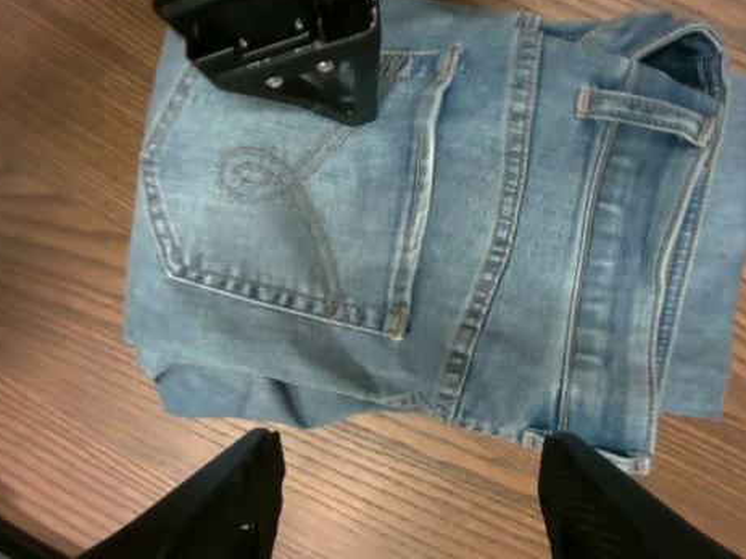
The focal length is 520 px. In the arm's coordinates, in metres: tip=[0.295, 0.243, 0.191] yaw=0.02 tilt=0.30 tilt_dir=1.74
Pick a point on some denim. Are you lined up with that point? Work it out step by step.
Denim: pixel (458, 261)
Spot straight below the gripper: (426, 299)
Error right in the image ≈ 0.015 m
Error up in the image ≈ 0.018 m
Image right, in the arm's axes = (cos(yaw), sin(yaw)) = (cos(0.02), sin(0.02)) = (1.000, 0.020)
Image up, in the arm's axes = (-sin(yaw), cos(yaw)) = (-0.020, 1.000)
Move = error right × image right + error up × image up = 0.015 × (1.000, 0.020) + 0.018 × (-0.020, 1.000) = (0.015, 0.018) m
Goal = tip + move = (0.295, 0.243) + (0.015, 0.018) = (0.310, 0.261) m
Distance to move = √(0.015² + 0.018²) = 0.023 m
Lined up (within 0.02 m)? 0.023 ≥ 0.02, so no
